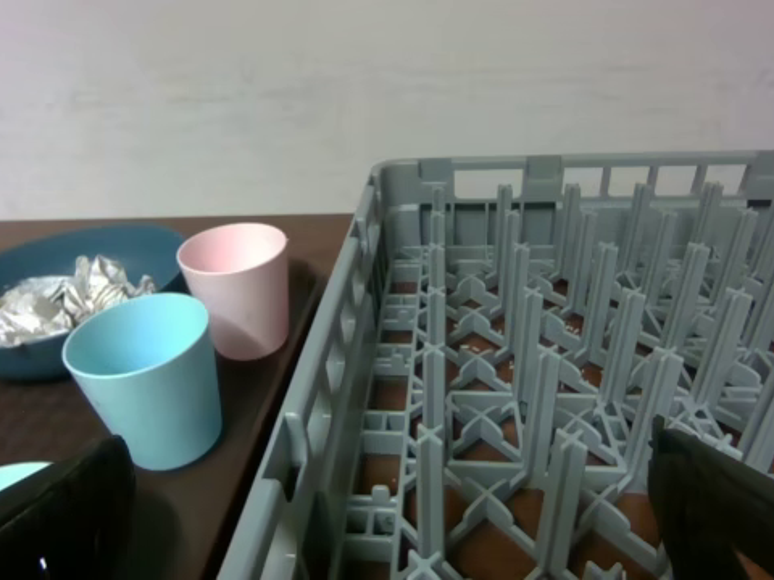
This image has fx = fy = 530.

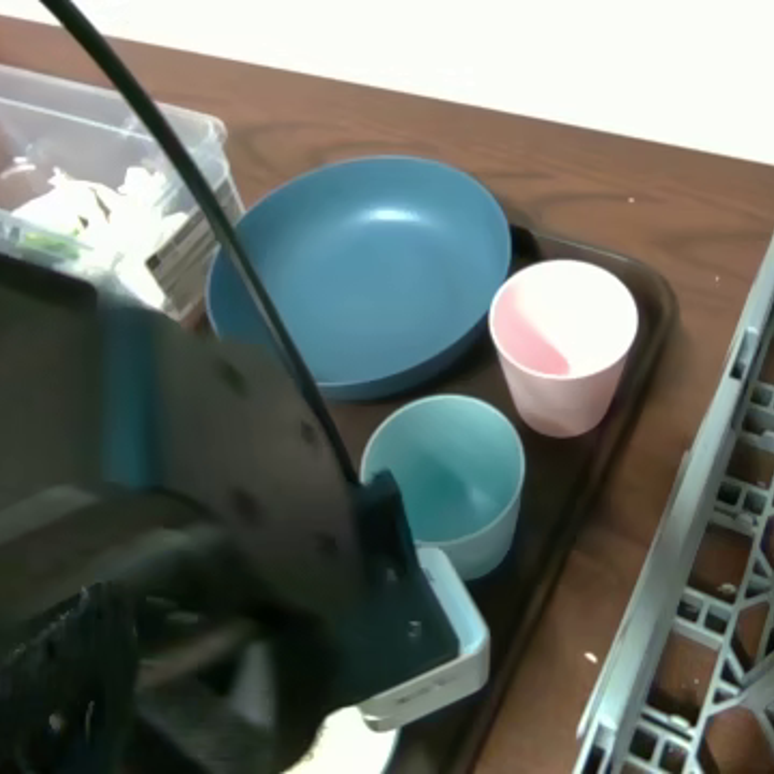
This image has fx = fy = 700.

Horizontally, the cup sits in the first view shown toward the left.
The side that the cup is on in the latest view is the right.
